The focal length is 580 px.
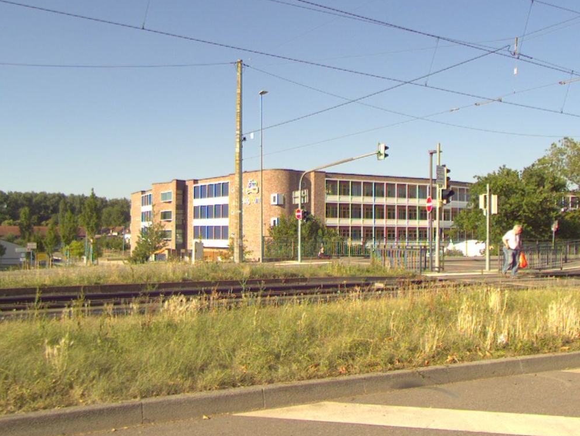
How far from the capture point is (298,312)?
6.78 metres

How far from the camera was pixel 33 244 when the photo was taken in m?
56.1

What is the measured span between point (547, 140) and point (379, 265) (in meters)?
45.8

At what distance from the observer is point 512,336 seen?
6.66 meters

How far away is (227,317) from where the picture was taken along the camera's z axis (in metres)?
6.64

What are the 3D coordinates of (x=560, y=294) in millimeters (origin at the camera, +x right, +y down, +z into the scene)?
(4186, 1140, 9242)

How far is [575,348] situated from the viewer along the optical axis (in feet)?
21.8

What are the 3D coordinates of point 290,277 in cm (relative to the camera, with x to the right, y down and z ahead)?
(-1, 156, 1577)

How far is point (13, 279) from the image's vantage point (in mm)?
12340

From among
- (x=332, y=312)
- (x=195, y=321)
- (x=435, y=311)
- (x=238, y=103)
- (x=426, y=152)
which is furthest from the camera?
(x=238, y=103)

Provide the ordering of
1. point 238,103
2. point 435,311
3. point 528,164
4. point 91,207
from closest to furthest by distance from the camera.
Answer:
point 435,311 → point 238,103 → point 91,207 → point 528,164

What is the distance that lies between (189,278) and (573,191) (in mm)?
52011

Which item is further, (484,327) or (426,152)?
(426,152)

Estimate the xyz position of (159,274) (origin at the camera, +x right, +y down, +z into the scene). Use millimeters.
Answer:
(-3257, 1343, 14157)

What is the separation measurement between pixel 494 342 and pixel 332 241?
114 ft

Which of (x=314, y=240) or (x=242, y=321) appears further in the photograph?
(x=314, y=240)

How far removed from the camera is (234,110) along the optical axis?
35.4 m

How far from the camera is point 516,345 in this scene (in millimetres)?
6530

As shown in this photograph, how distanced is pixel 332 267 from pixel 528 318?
9959 millimetres

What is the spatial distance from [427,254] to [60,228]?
35285mm

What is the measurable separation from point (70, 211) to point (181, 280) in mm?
37661

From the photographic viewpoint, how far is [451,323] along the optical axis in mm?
7107
